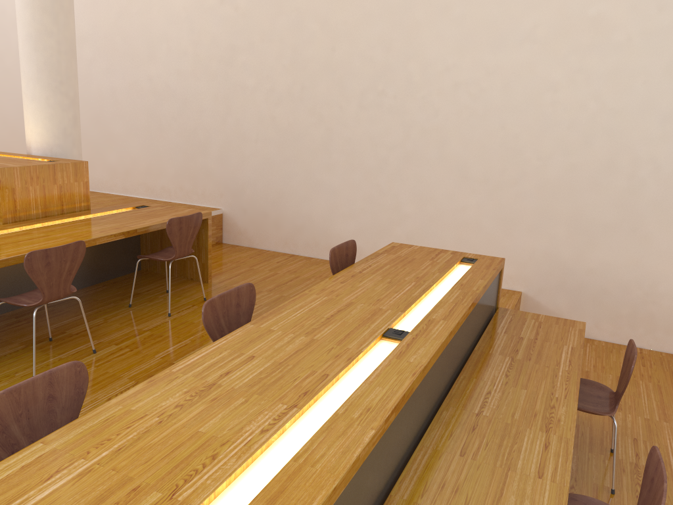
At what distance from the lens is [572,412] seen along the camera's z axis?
2438 millimetres

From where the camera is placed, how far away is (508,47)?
15.6 ft

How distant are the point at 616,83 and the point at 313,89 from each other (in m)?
2.62

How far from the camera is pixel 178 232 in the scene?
13.3 feet

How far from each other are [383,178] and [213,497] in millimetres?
4343

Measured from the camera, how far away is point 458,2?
4.86 metres

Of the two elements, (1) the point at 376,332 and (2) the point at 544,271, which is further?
(2) the point at 544,271

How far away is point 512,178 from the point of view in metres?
4.96

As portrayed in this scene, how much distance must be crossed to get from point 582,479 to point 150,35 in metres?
5.73

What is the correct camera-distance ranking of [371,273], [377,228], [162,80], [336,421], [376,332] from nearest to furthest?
[336,421] → [376,332] → [371,273] → [377,228] → [162,80]

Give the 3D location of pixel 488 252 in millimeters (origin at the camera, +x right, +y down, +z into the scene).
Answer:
(1350, 3, 5171)

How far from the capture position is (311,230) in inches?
231

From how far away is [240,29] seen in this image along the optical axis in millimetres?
5741

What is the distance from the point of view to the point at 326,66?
5.45m

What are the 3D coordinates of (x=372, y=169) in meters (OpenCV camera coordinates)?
(0.34, -0.78, 5.47)

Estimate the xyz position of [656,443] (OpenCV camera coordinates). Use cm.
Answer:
(185, 111, 337)

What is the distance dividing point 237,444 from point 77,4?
21.4ft

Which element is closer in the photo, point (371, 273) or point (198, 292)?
point (371, 273)

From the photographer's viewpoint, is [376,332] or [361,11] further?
[361,11]

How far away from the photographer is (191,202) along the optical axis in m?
6.41

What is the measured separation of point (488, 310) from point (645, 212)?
2.03 meters

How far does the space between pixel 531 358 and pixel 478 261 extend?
2.63ft

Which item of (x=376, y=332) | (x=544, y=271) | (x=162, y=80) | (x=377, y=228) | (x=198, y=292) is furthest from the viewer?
(x=162, y=80)
